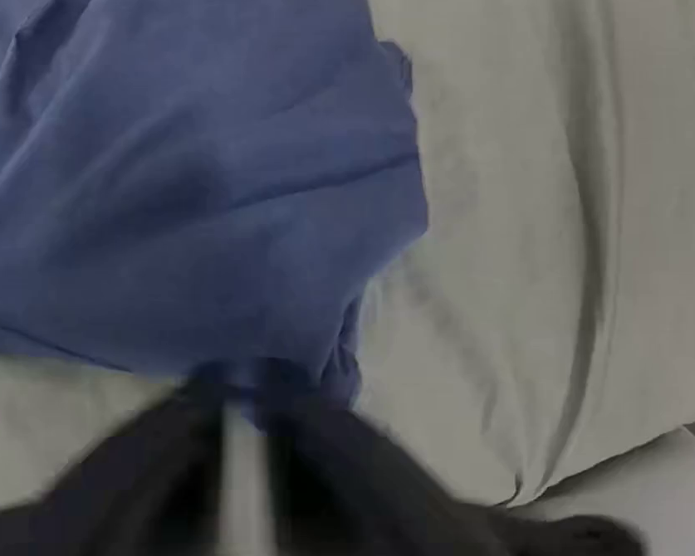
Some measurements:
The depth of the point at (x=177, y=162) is 13.9 cm.
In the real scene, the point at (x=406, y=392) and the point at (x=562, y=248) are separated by 7.7 cm, point to point.
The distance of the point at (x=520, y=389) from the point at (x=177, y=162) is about 13.7 cm.
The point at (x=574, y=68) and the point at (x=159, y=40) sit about 18.0 cm from each other.
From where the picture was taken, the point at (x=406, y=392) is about 15.3 cm away.
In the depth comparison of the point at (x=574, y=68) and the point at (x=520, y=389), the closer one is the point at (x=520, y=389).
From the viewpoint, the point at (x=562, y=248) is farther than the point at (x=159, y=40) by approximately 2.2 cm.
